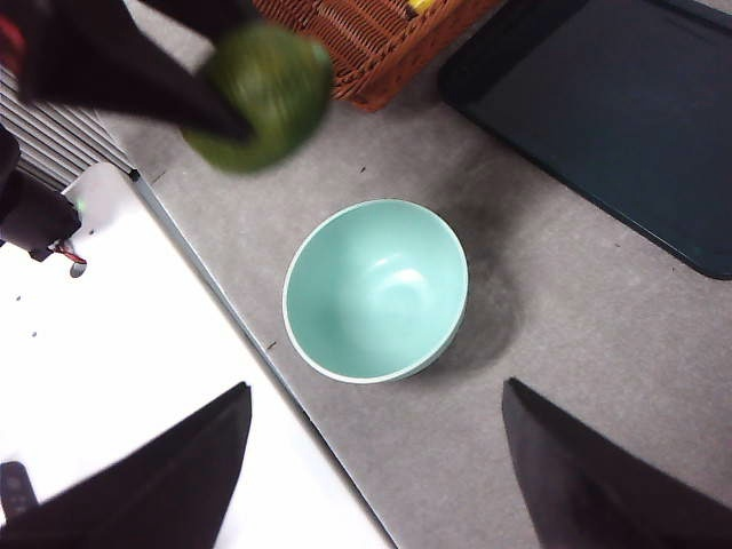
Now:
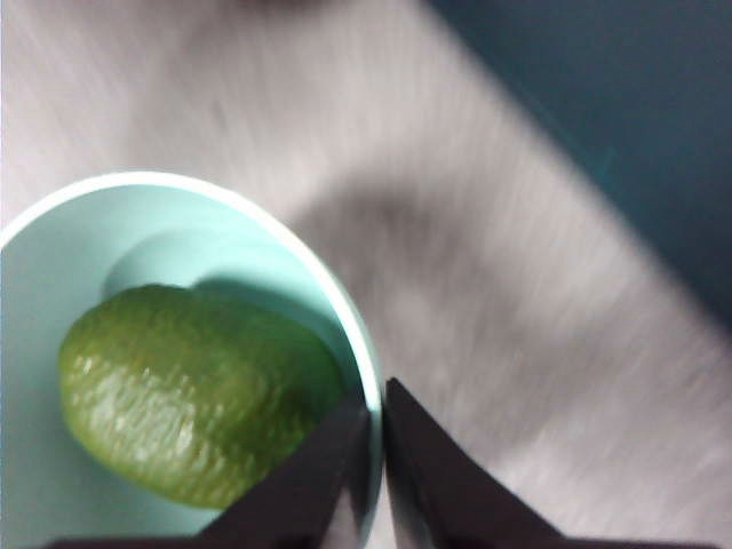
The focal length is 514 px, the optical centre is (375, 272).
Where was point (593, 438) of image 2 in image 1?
[567, 285]
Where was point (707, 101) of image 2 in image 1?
[600, 126]
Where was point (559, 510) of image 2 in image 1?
[554, 325]
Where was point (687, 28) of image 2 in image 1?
[586, 99]
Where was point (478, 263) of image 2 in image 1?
[499, 210]
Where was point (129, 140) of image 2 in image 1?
[316, 179]
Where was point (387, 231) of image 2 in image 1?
[451, 202]
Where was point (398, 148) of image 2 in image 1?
[455, 165]
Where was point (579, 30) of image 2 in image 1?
[537, 107]
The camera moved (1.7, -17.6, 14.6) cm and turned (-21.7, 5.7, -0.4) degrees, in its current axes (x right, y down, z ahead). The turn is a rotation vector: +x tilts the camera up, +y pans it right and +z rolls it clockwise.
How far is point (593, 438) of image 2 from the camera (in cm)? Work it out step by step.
In image 1: (567, 285)
Lens distortion: small
Without the rotation = (567, 285) rotated by (21.7, -5.7, 0.4) degrees = (521, 86)
Disparity in y = 86 - 438 = -352 px
Pixels from centre = 86 - 272 = -186 px
Depth = (focal length × move down - pixels from centre × move ahead) / disparity = (514 × (-17.6) - (-186) × 14.6) / (-352) = (-9046.4 - (-2715.6)) / (-352) = -6330.8 / (-352) = 18.0 cm
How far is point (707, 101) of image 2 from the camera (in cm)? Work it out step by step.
In image 1: (600, 126)
Lens distortion: small
Without the rotation = (600, 126) rotated by (21.7, -5.7, 0.4) degrees = (582, -109)
Disparity in y = -109 - 101 = -210 px
Pixels from centre = -109 - 272 = -381 px
Depth = (focal length × move down - pixels from centre × move ahead) / disparity = (514 × (-17.6) - (-381) × 14.6) / (-210) = (-9046.4 - (-5562.6)) / (-210) = -3483.8 / (-210) = 16.6 cm
